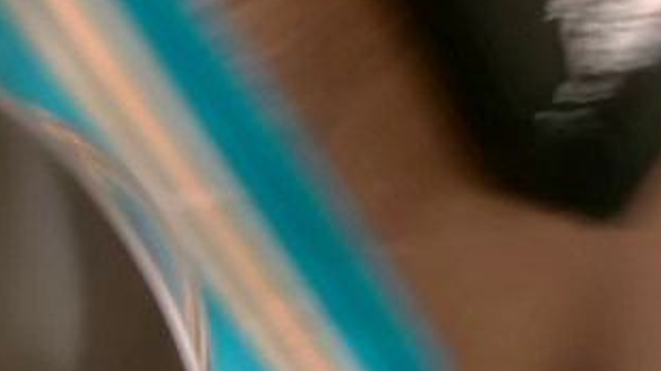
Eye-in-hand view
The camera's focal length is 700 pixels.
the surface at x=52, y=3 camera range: 167 millimetres
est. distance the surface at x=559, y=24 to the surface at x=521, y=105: 63 millimetres
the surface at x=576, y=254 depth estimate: 318 millimetres
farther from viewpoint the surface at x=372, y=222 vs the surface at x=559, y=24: The surface at x=559, y=24
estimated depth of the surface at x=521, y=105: 246 millimetres
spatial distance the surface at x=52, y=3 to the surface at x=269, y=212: 87 millimetres
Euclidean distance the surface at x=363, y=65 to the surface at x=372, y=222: 54 millimetres
